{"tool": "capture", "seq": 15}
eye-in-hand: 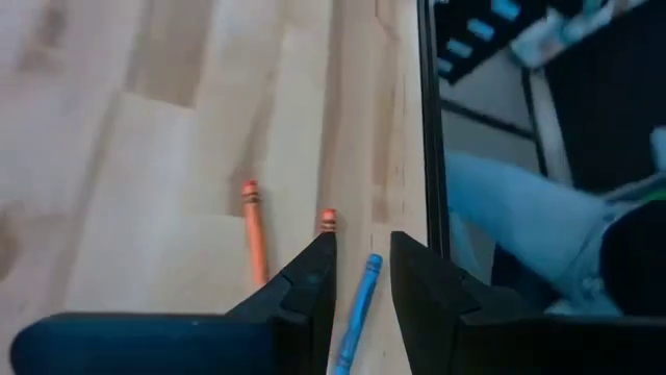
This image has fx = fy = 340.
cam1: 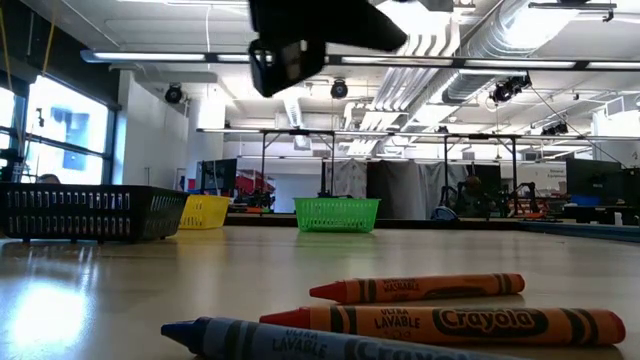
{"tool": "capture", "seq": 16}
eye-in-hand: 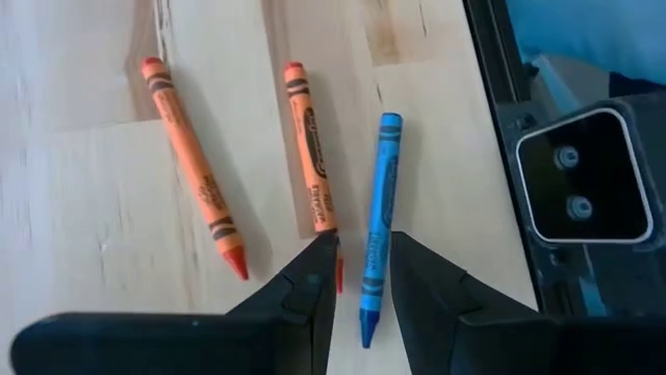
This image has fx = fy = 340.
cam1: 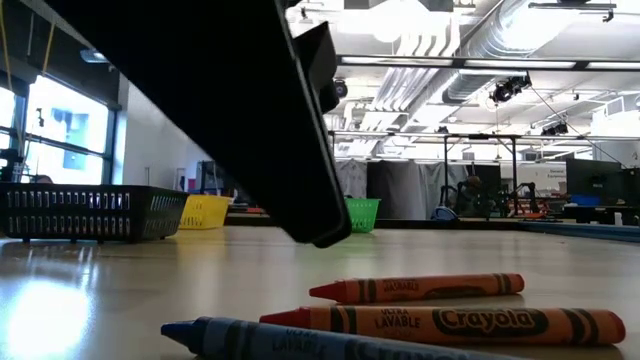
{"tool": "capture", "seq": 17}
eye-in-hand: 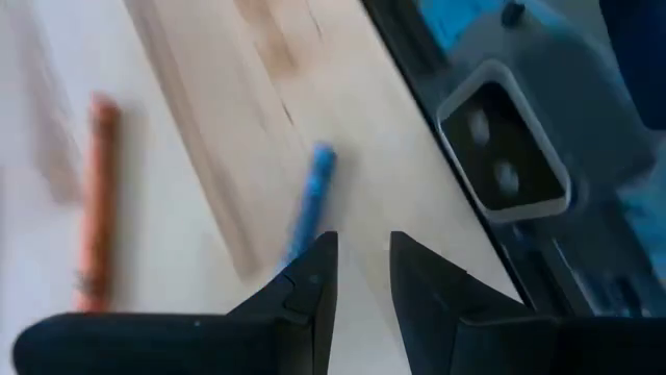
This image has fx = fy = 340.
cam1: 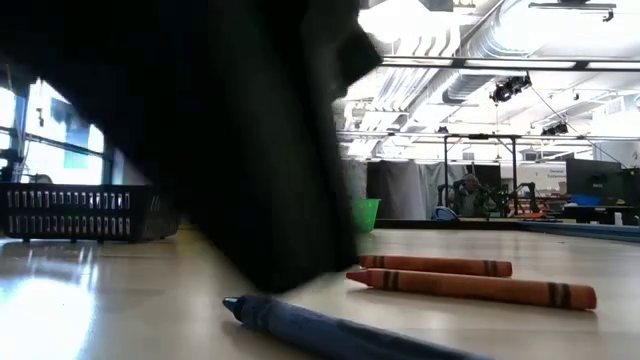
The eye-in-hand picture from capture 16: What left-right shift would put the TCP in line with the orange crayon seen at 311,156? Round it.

left 2cm

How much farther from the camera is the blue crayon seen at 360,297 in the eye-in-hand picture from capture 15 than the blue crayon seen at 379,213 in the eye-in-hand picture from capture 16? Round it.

9cm

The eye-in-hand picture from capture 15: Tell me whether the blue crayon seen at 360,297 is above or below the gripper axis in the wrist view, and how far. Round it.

down 8cm

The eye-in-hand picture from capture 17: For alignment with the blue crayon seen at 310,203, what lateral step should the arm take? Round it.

left 2cm

